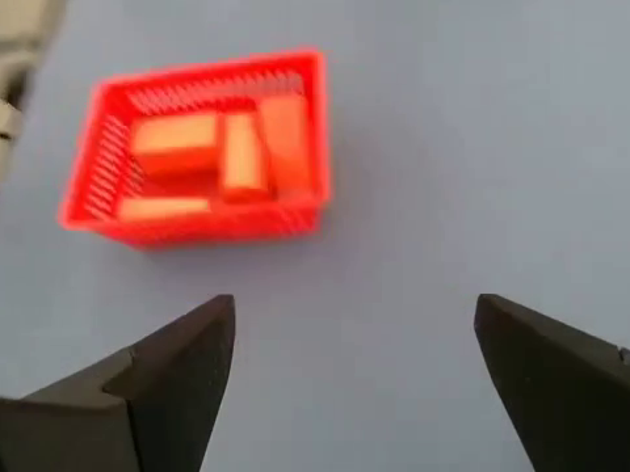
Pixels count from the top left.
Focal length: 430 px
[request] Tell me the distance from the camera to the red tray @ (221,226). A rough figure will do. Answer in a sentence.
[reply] It's 24 cm away.
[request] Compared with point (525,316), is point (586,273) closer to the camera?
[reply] no
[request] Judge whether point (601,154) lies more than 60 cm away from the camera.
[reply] no
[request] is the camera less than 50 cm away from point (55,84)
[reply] yes
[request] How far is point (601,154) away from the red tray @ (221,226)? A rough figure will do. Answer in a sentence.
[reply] The distance is about 23 cm.
